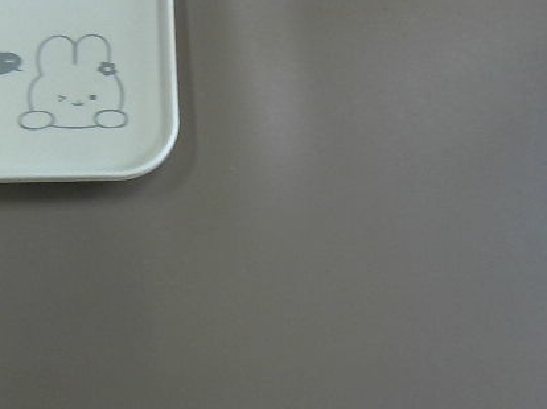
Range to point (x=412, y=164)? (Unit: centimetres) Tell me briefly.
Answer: 36.8 cm or so.
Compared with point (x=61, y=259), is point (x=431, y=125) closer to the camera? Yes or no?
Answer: No.
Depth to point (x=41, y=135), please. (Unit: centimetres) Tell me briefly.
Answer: About 35.1 cm from the camera.
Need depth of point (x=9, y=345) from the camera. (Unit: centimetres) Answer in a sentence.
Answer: Point (x=9, y=345) sits about 30.8 cm away.
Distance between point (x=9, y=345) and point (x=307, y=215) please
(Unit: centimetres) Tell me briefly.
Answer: Straight line: 17.1 cm.
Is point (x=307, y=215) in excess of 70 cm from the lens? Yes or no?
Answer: No.
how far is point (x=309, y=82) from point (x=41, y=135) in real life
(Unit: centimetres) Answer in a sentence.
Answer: That's roughly 16.0 cm.
